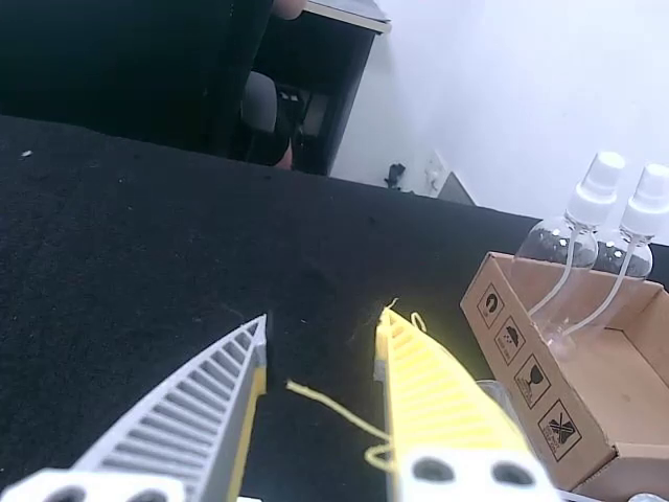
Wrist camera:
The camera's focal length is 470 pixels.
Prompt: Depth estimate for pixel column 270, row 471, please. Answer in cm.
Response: 25.4 cm, roughly.

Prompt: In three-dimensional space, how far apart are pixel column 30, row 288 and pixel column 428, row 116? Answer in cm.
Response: They're about 165.0 cm apart.

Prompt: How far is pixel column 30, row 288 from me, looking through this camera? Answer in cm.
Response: It's about 31.8 cm away.

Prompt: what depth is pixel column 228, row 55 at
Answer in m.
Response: Roughly 0.676 m.

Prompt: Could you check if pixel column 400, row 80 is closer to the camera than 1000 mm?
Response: No.

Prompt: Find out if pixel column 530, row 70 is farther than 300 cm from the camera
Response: No.

